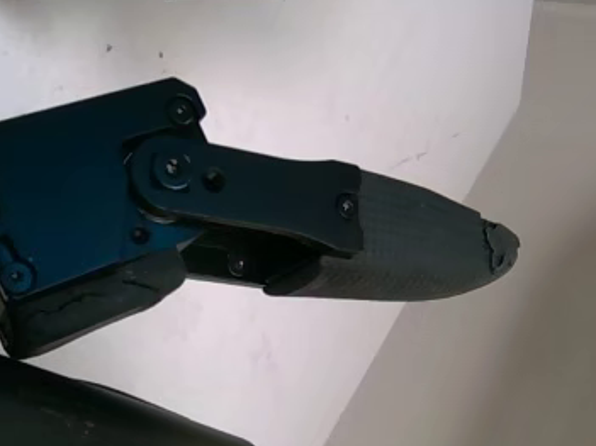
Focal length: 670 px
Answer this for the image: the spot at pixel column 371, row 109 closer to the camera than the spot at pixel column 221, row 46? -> no
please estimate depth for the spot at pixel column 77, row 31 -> 9.6 inches
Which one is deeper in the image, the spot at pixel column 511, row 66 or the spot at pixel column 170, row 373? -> the spot at pixel column 511, row 66
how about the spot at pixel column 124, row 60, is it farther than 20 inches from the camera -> no
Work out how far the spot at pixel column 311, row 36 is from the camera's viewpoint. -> 15.8 inches
